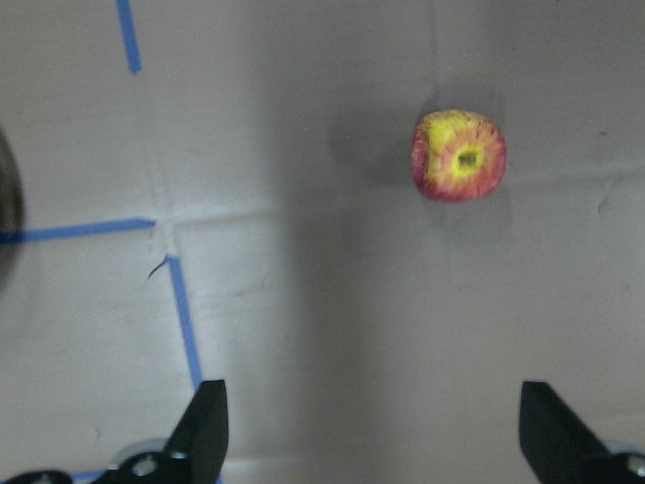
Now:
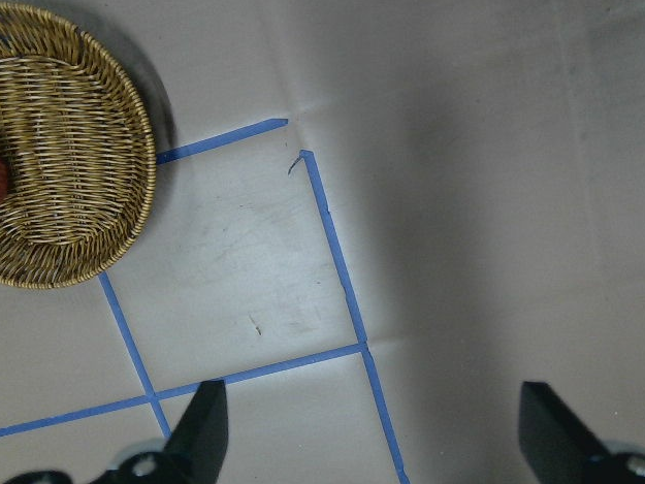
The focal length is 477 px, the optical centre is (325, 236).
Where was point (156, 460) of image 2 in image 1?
on the gripper
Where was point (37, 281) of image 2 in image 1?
out of view
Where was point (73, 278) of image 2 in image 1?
out of view
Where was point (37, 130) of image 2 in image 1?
out of view
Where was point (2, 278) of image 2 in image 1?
out of view
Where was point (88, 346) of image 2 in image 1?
out of view
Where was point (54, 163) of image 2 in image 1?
out of view
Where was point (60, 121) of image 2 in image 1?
out of view
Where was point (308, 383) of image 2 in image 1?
hidden
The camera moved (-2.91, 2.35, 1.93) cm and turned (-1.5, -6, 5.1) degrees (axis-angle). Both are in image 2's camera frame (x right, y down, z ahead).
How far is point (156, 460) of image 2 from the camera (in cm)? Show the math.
Same point in image 1: it moves with the camera, so can't triangulate
Estimated depth ≈ 10.5 cm
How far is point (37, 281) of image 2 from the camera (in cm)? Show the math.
Same point in image 1: out of view, so can't triangulate
Estimated depth ≈ 46.0 cm
